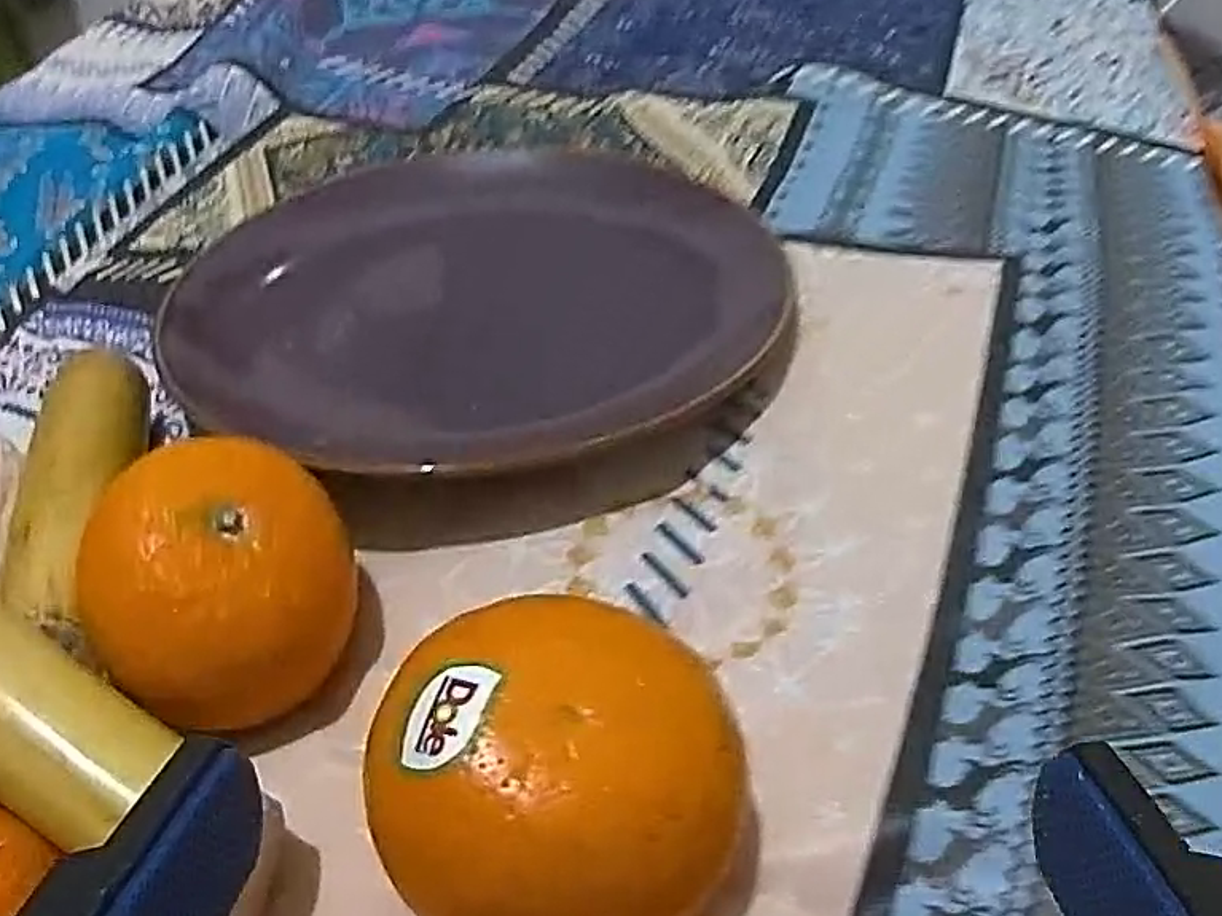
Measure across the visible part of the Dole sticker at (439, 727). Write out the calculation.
Real size ≈ 1.9 cm
Edge pixels: (417, 772), (471, 665)
Apparent size = √((471 - 417)² + (772 - 665)²) = 120 px
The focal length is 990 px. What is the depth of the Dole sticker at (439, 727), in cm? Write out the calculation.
Distance from the camera = focal length × real size / apparent size = 990 × 1.9 / 120 = 15.7 cm
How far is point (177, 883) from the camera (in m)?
0.085
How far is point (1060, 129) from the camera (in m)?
0.391
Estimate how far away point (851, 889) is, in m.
0.173
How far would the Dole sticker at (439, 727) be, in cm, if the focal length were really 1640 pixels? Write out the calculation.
Distance from the camera = focal length × real size / apparent size = 1640 × 1.9 / 120 = 26.0 cm
